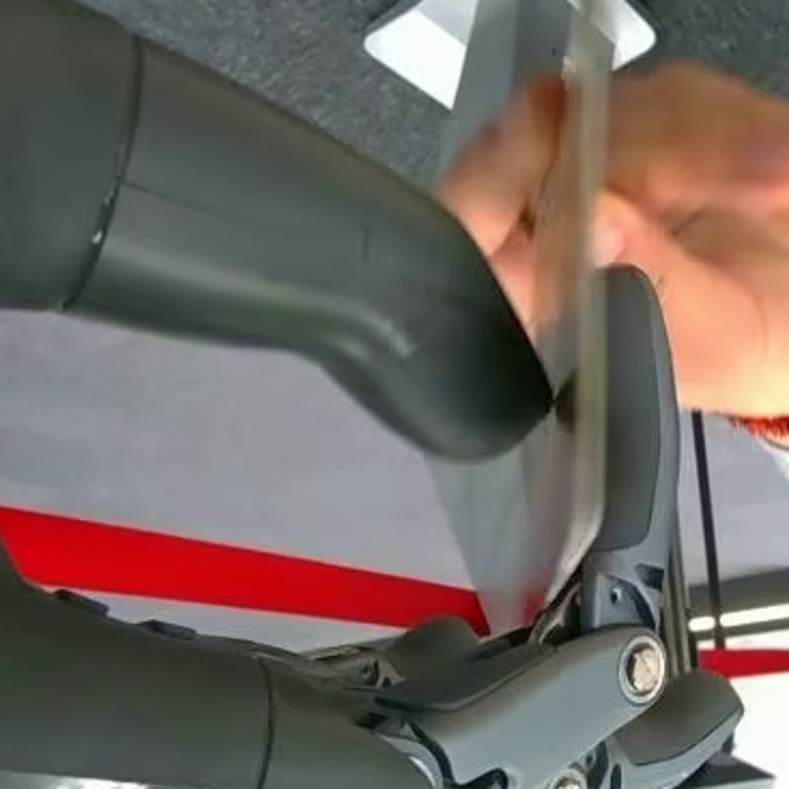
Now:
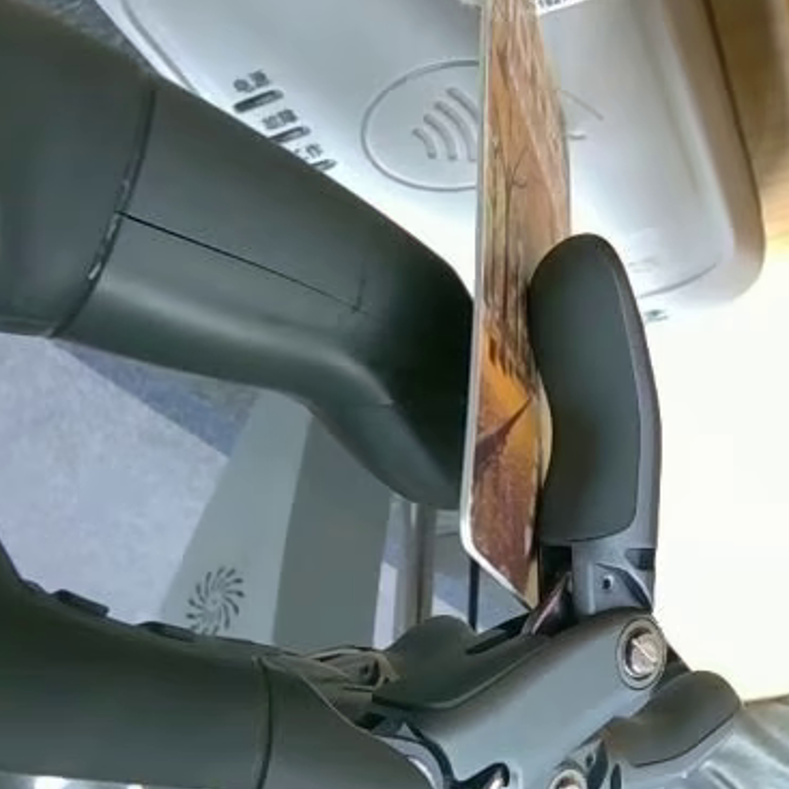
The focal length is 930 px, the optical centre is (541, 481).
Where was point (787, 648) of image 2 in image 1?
out of view
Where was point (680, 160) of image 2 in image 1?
out of view
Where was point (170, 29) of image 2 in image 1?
out of view
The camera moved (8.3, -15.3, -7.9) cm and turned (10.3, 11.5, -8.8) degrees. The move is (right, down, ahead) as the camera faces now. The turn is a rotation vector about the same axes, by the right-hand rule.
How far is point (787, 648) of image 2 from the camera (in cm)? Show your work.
Match in image 1: out of view, so can't triangulate
Depth by eye ~ 55.4 cm
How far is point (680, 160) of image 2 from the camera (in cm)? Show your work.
Match in image 1: out of view, so can't triangulate
Depth by eye ~ 17.2 cm
